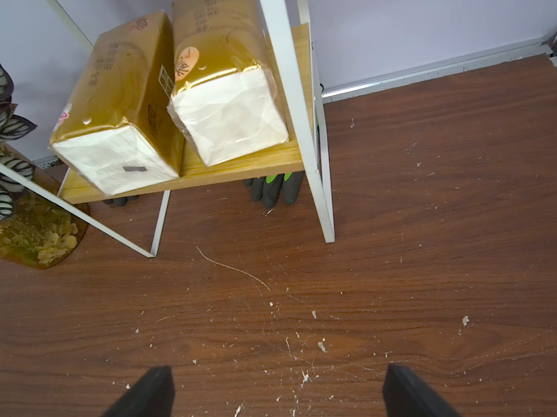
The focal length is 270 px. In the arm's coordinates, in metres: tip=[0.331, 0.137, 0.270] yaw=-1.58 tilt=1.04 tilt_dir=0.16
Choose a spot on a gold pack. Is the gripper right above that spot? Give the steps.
Gold pack: at (223, 59)
Where the gripper would land: (332, 400)
Error right in the picture ≈ -0.035 m
Error up in the picture ≈ 0.196 m
Picture right, in the arm's axes = (cos(yaw), sin(yaw)) = (cos(-1.58), sin(-1.58)) = (-0.009, -1.000)
Picture up, in the arm's axes = (-sin(yaw), cos(yaw)) = (1.000, -0.009)
Move = error right × picture right + error up × picture up = -0.035 × (-0.009, -1.000) + 0.196 × (1.000, -0.009) = (0.196, 0.033) m
New position = tip + move = (0.331, 0.137) + (0.196, 0.033) = (0.527, 0.170) m
Length of the move = √(0.196² + 0.033²) = 0.199 m
Lined up (within 0.02 m)? 0.199 ≥ 0.02, so no
